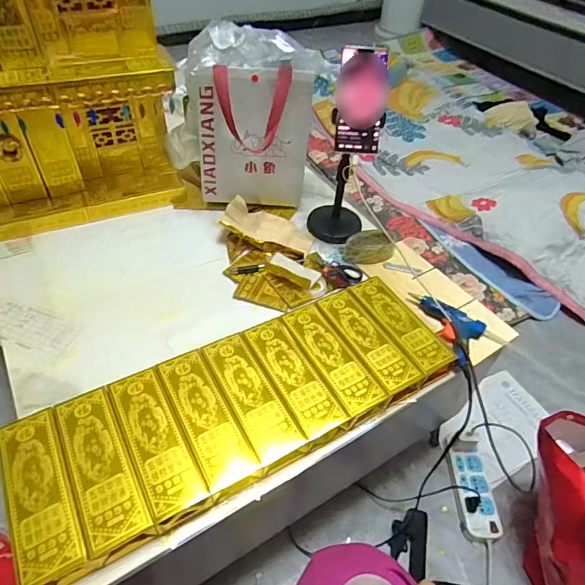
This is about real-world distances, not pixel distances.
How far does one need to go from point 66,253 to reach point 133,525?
0.505m

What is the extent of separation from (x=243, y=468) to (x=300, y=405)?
105mm

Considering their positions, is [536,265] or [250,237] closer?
[250,237]

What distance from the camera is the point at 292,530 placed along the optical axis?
2.785ft

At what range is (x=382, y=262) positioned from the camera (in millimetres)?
805

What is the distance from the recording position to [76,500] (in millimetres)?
483

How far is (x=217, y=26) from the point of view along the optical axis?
2.315ft

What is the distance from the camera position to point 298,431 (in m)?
0.545

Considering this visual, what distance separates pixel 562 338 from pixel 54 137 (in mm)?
1235

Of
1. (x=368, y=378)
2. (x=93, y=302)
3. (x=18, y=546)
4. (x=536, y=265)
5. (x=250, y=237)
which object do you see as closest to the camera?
(x=18, y=546)

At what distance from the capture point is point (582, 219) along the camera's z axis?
1267 mm

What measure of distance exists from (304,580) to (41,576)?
0.261 meters

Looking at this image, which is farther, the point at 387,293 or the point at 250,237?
the point at 250,237

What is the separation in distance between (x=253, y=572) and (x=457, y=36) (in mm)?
2591

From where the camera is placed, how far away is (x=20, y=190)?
2.615ft

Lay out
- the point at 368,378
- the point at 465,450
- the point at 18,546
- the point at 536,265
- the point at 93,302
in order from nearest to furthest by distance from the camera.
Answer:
the point at 18,546
the point at 368,378
the point at 93,302
the point at 465,450
the point at 536,265

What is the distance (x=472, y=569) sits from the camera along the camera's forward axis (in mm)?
787

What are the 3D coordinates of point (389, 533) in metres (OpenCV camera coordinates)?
(0.183, 0.452, 0.821)

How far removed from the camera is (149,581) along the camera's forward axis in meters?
0.732

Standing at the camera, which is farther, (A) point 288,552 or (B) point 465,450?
(B) point 465,450

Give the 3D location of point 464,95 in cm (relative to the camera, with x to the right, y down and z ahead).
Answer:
(81.0, -92.9, 206.5)

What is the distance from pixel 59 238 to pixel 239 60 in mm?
451

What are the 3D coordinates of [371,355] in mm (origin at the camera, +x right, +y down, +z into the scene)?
(113, 90, 625)
